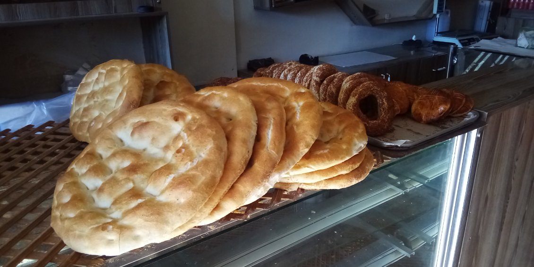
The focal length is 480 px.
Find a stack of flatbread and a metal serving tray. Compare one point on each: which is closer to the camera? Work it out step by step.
Stack of flatbread: pixel (193, 153), depth ≈ 81.5 cm
Metal serving tray: pixel (419, 131), depth ≈ 126.1 cm
Compare the depths: 81.5 < 126.1
Answer: stack of flatbread
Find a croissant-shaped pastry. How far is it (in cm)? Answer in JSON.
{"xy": [431, 106], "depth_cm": 129.7}
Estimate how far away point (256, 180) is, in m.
0.838
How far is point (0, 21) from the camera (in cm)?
177.7
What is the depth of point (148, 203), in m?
0.776
